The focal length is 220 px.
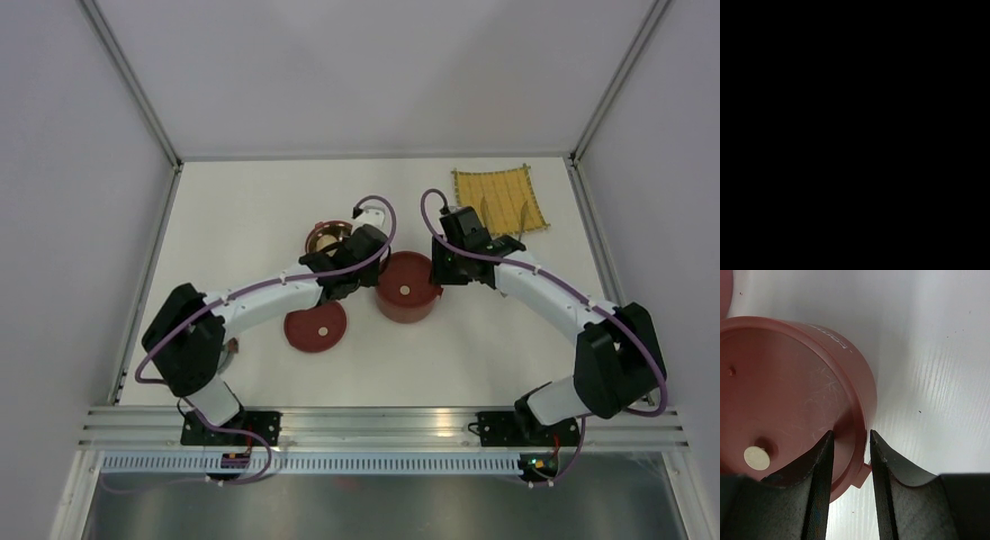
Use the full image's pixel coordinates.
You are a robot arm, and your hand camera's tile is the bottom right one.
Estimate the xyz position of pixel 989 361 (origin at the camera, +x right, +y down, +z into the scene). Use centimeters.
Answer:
(12.2, -4.0, 19.9)

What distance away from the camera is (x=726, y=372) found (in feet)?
0.494

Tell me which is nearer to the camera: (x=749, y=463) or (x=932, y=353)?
(x=749, y=463)

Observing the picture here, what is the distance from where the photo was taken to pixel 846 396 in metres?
0.137

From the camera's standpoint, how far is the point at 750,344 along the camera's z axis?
0.458 feet

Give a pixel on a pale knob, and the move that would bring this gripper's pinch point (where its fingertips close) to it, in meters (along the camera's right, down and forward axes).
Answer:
[757, 458], offset (-0.070, 0.019, 0.013)

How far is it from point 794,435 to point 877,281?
6.04 inches

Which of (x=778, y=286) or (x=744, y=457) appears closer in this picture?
(x=744, y=457)

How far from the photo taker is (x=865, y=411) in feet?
0.479

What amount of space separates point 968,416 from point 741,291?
26.6 centimetres

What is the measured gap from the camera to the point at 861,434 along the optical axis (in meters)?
0.139

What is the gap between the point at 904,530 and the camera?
62mm

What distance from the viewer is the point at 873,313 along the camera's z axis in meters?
0.207

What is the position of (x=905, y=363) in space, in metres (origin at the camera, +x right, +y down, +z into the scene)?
(0.050, -0.041, 0.215)

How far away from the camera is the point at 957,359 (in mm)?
204

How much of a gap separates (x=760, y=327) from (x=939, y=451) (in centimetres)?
20.4

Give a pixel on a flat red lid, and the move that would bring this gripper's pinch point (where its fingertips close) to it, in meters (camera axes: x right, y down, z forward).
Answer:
(777, 394), offset (-0.050, -0.028, 0.000)

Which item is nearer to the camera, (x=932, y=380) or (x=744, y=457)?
(x=744, y=457)

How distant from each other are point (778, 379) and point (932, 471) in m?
0.192
